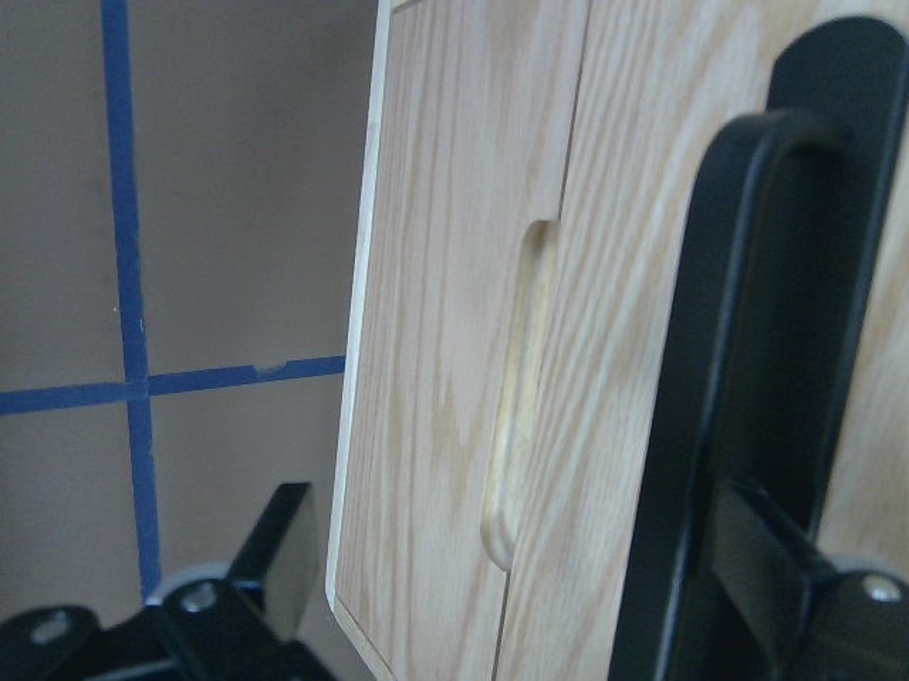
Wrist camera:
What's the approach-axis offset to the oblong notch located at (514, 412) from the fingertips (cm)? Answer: 7.6 cm
